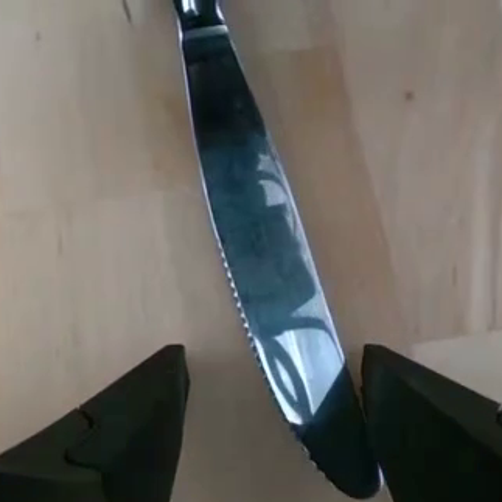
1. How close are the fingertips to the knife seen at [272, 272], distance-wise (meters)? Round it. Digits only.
0.02
